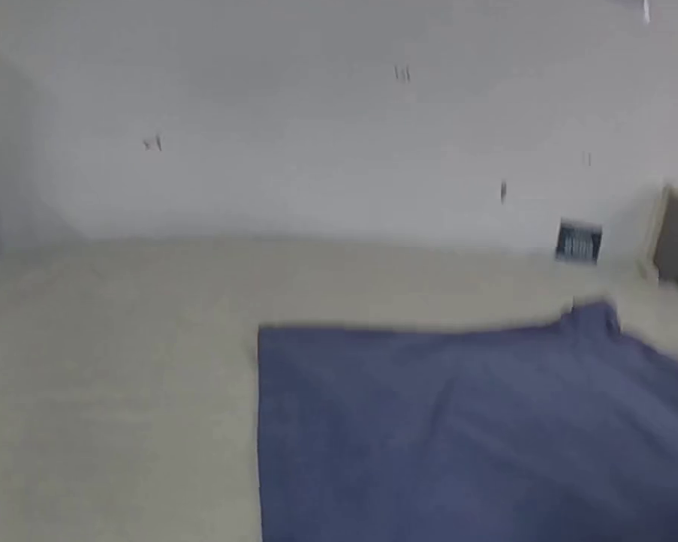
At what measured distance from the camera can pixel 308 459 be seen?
326 millimetres

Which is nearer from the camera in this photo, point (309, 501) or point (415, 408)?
point (309, 501)

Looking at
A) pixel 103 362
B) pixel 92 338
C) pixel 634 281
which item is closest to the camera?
pixel 103 362

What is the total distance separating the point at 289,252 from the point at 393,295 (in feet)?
1.00

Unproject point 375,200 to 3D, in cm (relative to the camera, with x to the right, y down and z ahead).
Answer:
(9.7, -19.9, 120.5)

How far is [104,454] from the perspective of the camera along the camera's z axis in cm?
31.1

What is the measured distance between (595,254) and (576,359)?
0.94m

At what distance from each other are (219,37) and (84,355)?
36.42 inches

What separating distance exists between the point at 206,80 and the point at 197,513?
1.09m

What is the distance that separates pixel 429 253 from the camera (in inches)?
40.58

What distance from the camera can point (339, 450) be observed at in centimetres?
33.8

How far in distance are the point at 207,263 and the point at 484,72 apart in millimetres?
900

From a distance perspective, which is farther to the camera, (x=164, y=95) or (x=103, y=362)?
(x=164, y=95)

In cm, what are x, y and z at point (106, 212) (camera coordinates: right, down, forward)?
(-66.4, -20.2, 114.7)

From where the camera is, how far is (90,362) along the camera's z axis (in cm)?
44.7

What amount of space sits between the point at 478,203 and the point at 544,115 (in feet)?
1.14

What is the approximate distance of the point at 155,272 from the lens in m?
0.76

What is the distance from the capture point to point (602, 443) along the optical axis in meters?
0.36

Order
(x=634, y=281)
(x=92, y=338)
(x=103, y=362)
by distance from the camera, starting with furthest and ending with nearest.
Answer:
(x=634, y=281) → (x=92, y=338) → (x=103, y=362)

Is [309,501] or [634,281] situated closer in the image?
[309,501]

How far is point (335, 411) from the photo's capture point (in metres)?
0.39

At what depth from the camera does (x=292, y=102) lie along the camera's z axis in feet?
3.65

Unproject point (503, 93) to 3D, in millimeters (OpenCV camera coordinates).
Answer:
(444, -537, 1137)
